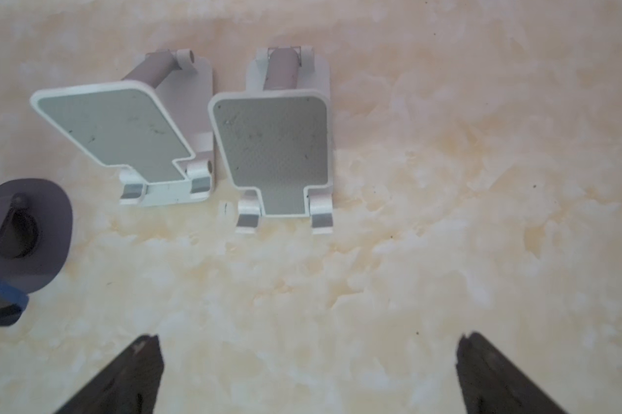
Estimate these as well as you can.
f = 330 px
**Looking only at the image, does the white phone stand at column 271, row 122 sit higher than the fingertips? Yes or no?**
yes

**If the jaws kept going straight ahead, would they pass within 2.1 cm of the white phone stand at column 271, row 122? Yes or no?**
no

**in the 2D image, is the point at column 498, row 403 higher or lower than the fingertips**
lower

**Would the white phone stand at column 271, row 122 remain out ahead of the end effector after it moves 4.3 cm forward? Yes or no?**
yes

